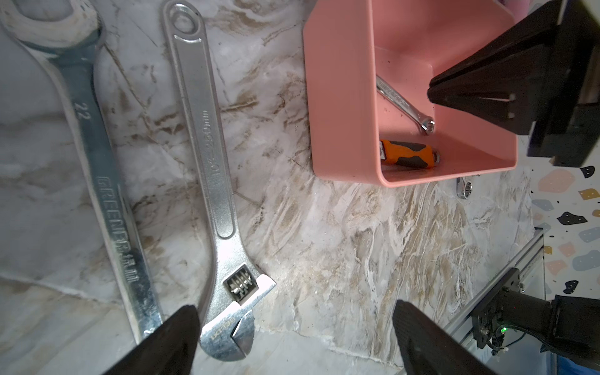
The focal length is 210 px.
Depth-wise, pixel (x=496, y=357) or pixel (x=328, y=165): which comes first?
pixel (x=328, y=165)
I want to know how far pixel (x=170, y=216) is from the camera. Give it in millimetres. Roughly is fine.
147
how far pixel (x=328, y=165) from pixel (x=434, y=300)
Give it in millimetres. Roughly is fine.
282
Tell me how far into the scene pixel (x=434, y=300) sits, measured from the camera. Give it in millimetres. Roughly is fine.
312
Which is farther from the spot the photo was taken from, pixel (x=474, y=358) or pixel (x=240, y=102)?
pixel (x=240, y=102)
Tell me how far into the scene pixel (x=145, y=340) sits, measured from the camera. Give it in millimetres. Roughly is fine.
72
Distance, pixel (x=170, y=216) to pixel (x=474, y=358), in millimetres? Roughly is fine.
167
